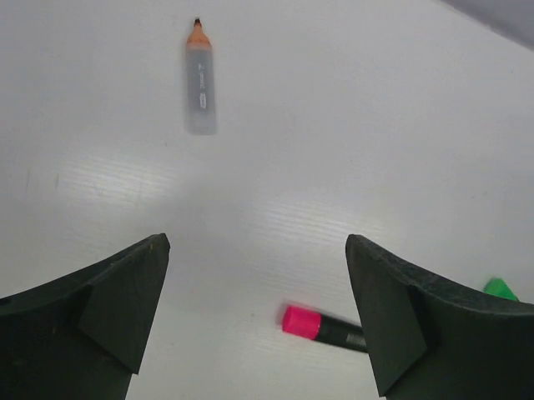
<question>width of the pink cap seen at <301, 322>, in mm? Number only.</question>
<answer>35</answer>
